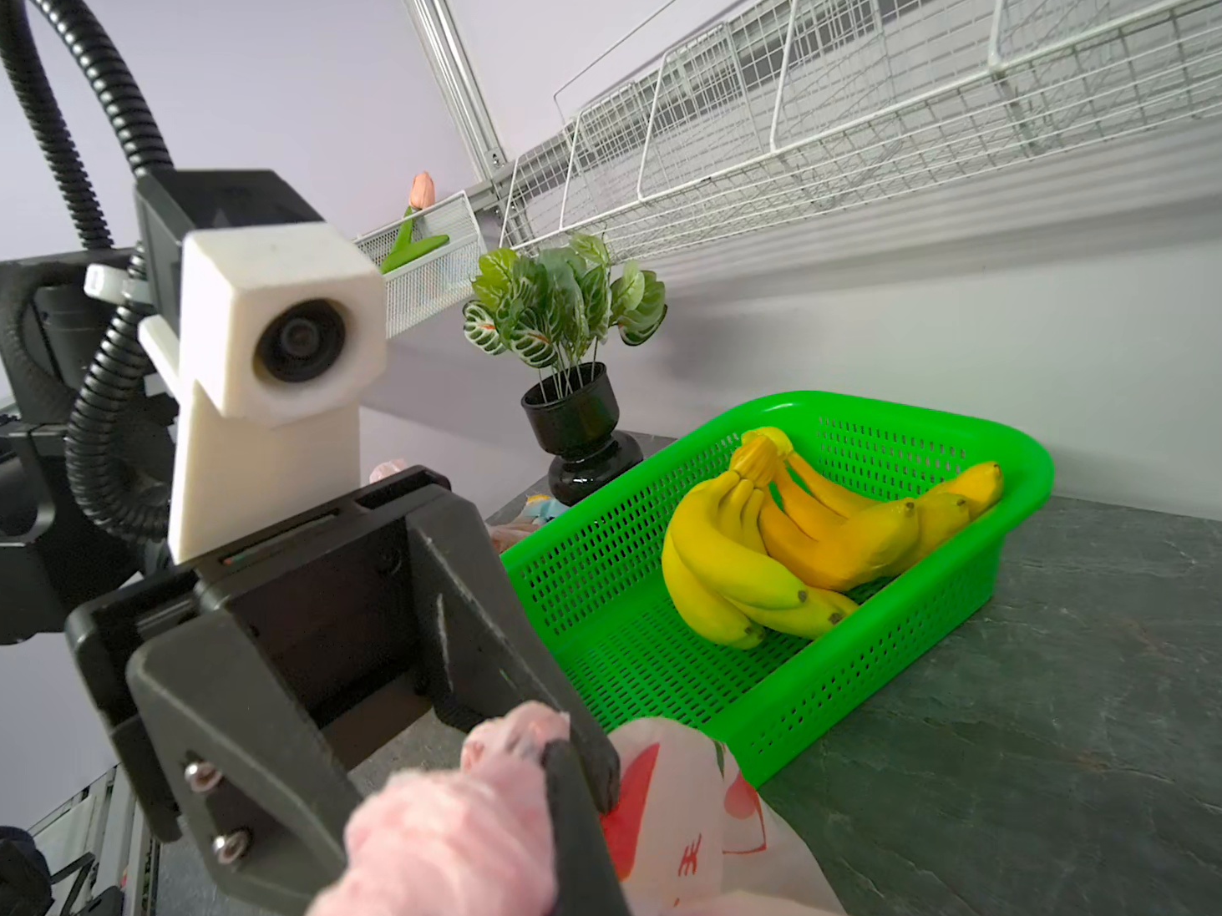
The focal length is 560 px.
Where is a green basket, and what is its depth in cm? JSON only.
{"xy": [939, 633], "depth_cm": 35.2}
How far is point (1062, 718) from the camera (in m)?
0.302
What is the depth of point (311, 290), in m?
0.092
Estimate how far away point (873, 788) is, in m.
0.312
